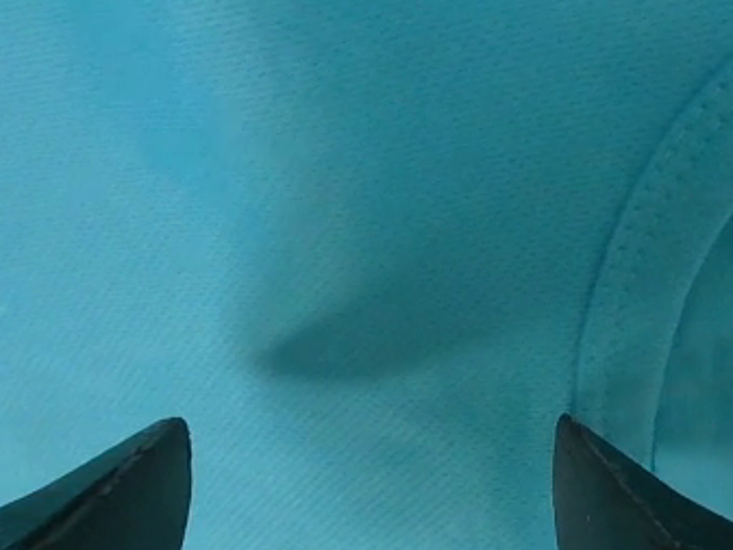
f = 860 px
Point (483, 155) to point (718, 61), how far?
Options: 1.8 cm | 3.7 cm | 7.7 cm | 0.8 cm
3.7 cm
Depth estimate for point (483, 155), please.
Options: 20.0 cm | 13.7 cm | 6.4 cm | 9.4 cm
13.7 cm
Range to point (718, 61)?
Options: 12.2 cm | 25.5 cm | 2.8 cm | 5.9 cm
12.2 cm
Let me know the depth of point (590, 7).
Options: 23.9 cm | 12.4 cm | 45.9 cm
12.4 cm
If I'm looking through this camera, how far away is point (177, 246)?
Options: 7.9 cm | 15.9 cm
15.9 cm
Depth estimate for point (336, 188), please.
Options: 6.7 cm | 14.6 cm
14.6 cm
